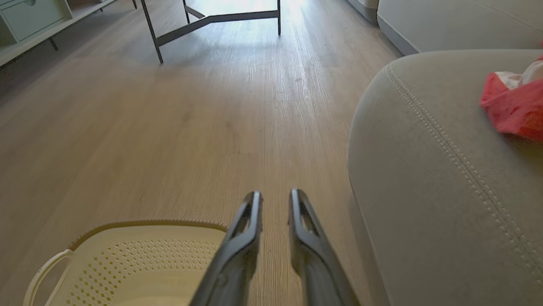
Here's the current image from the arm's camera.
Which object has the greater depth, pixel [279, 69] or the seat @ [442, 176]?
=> pixel [279, 69]
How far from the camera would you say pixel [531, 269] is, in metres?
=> 0.180m
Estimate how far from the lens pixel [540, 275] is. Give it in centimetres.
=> 17.5cm
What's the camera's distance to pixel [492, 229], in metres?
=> 0.212m
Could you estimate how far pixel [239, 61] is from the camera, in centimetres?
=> 133.1cm
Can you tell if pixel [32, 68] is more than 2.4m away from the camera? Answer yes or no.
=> no
